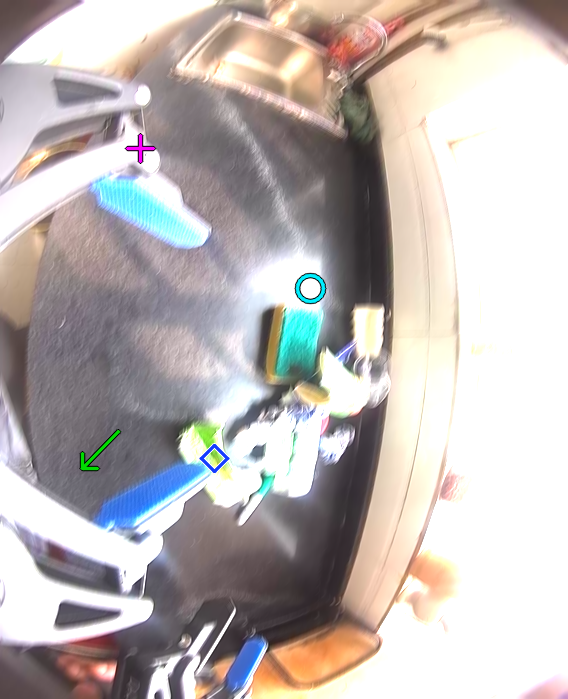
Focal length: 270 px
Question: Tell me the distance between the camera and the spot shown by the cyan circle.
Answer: 15.8 inches

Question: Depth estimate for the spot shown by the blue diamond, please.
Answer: 12.0 inches

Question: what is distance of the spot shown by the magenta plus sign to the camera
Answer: 2.3 inches

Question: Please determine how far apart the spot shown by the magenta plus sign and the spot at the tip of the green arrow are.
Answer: 13.4 inches

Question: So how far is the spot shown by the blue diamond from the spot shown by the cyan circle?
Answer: 10.9 inches

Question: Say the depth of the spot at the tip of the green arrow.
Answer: 9.3 inches

